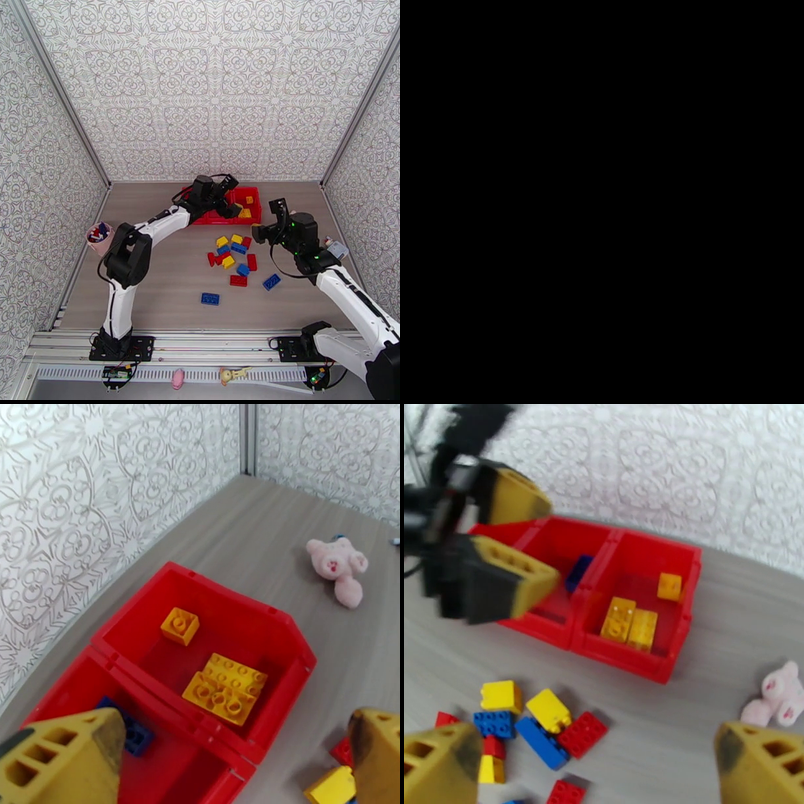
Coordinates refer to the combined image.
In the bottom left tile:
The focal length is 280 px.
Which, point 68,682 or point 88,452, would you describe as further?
point 88,452

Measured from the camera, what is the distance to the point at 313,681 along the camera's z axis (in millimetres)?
268

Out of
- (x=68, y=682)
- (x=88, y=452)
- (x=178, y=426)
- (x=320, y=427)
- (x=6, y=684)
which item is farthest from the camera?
(x=320, y=427)

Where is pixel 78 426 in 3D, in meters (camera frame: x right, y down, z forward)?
(-0.154, -0.208, 0.249)

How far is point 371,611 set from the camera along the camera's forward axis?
30.8 cm

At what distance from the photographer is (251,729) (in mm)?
207

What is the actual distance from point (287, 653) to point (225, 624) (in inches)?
2.88

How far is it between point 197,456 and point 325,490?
291 millimetres

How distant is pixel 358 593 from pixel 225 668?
0.195 metres

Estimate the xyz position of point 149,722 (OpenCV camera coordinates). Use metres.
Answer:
(-0.055, 0.122, 0.262)

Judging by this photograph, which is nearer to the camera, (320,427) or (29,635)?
(29,635)

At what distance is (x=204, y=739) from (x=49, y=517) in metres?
0.295

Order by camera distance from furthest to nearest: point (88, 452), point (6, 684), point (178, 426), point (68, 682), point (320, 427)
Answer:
point (320, 427)
point (178, 426)
point (6, 684)
point (88, 452)
point (68, 682)

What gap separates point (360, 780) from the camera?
0.229ft

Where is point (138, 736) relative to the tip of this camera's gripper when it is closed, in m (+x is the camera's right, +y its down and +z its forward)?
(-0.074, 0.082, 0.144)

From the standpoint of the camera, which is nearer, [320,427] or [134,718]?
[134,718]

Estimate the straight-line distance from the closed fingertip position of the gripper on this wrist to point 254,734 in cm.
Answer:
13.1

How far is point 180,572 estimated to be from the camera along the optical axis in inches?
10.93

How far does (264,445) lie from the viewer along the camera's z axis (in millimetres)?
532

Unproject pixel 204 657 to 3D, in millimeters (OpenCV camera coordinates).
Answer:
(4, 59, 302)

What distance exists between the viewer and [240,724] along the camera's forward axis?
23.0cm

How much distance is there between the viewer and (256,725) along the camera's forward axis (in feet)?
0.684

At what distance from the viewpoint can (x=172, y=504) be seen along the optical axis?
1.522 feet

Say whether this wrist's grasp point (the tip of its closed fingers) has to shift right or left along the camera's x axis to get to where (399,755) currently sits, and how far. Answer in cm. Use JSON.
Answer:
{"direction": "right", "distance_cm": 4.1}

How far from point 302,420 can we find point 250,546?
12.42 inches

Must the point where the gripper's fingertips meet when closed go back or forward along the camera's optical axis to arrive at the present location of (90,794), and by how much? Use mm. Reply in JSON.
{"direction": "back", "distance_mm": 26}

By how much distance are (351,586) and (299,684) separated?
15.6 cm
